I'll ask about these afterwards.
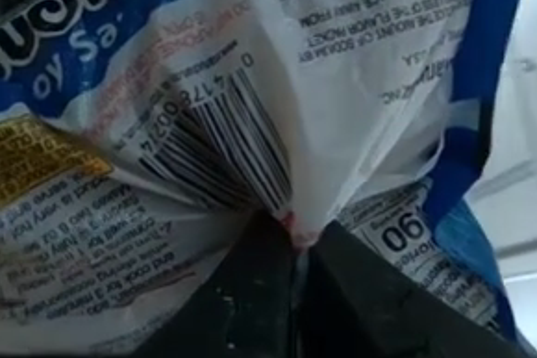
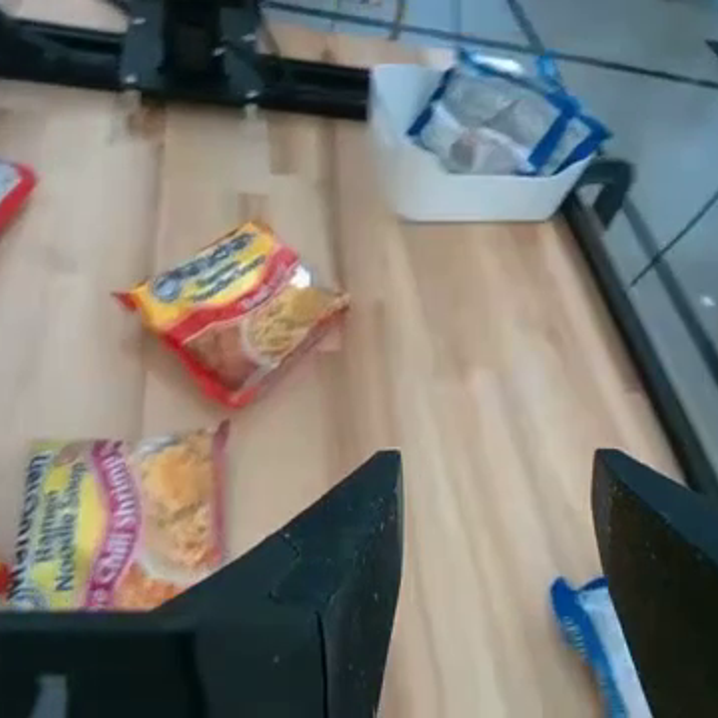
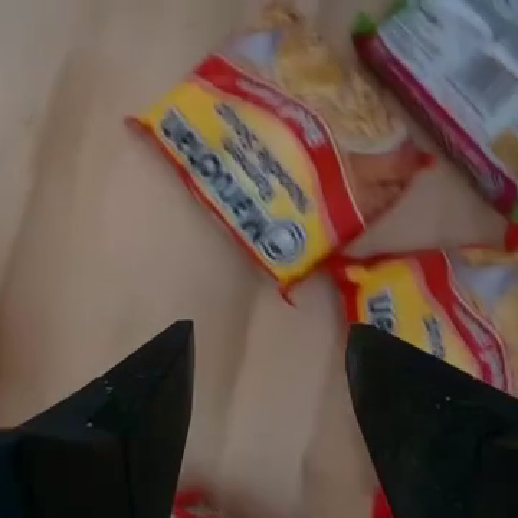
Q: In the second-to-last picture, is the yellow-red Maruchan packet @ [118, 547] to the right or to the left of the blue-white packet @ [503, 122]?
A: left
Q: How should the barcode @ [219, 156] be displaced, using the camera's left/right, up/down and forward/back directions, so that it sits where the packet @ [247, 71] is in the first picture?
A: right by 0.005 metres, up by 0.014 metres, back by 0.001 metres
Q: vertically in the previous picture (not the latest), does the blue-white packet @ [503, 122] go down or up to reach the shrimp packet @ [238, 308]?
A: down
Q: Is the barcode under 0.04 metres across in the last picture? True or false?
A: true
